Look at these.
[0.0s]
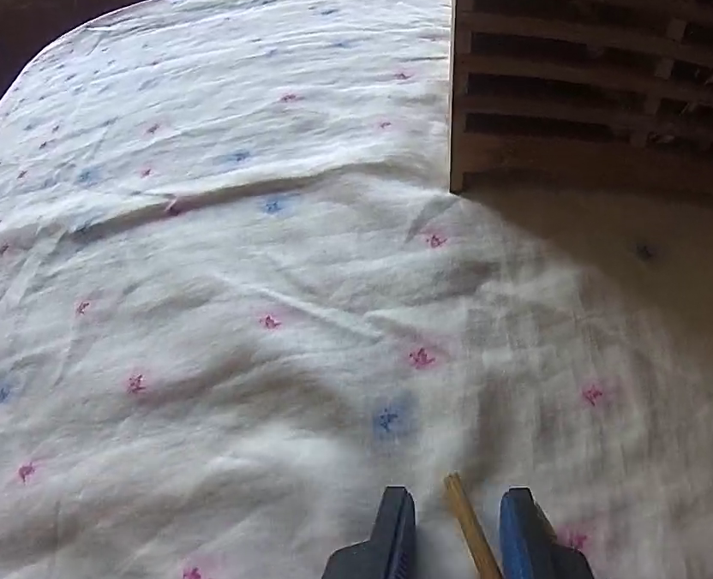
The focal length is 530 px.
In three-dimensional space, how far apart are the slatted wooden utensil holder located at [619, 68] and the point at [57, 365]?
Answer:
20.9cm
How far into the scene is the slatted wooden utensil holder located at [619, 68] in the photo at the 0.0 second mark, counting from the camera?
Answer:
14.8cm
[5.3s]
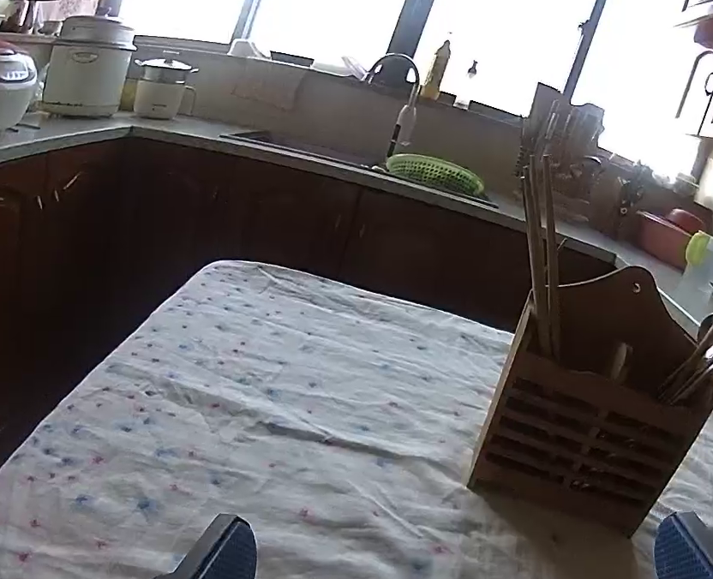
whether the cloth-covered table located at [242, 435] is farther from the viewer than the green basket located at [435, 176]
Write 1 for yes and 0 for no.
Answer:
0
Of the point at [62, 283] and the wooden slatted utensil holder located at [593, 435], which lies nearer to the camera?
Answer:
the wooden slatted utensil holder located at [593, 435]
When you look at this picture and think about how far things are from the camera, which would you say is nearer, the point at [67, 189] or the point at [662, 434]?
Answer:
the point at [662, 434]
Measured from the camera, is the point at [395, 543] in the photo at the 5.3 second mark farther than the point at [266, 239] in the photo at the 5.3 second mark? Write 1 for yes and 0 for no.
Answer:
0
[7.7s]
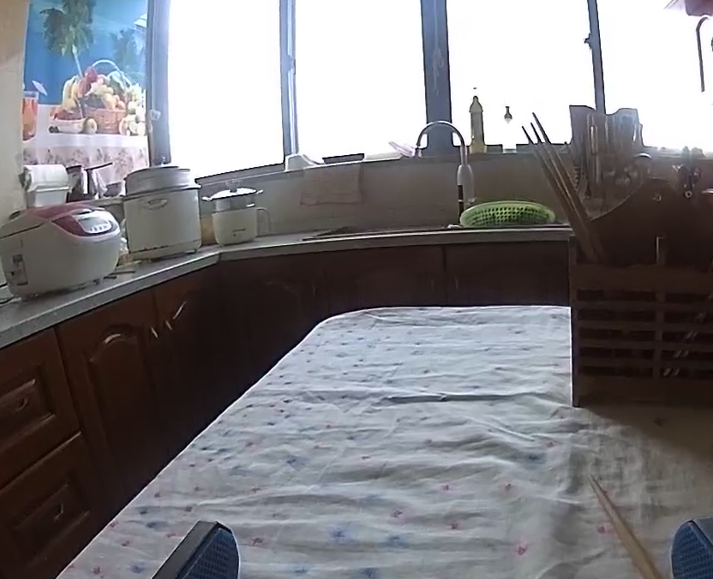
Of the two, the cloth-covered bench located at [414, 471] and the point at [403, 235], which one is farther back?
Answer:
the point at [403, 235]
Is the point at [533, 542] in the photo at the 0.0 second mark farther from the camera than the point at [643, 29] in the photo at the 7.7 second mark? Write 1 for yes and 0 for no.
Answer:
0
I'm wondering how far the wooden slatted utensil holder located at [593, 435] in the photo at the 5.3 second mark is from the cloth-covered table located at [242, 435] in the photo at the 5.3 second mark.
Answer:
24.5cm
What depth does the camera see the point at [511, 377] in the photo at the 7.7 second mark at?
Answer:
47.0cm
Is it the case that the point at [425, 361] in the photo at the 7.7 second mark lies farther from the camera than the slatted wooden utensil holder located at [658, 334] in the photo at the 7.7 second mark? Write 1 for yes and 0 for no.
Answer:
1
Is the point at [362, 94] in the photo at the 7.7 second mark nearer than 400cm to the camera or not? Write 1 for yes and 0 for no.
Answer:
1
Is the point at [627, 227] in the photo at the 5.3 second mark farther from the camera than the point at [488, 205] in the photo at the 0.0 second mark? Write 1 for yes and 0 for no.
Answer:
1
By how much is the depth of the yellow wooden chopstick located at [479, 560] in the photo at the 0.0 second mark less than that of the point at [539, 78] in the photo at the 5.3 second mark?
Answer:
176.5cm
